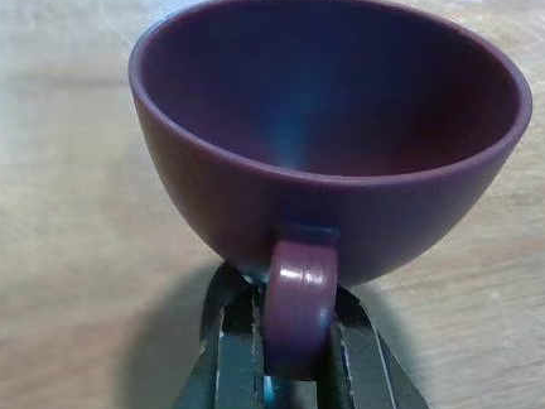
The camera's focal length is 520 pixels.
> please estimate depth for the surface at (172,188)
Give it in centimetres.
11.6 cm.
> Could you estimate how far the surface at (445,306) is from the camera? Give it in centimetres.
18.7 cm.
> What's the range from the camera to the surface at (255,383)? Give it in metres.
0.073 m.
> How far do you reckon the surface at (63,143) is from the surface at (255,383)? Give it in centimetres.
21.2 cm.
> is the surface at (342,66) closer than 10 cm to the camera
No.
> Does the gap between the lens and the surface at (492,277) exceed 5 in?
Yes.
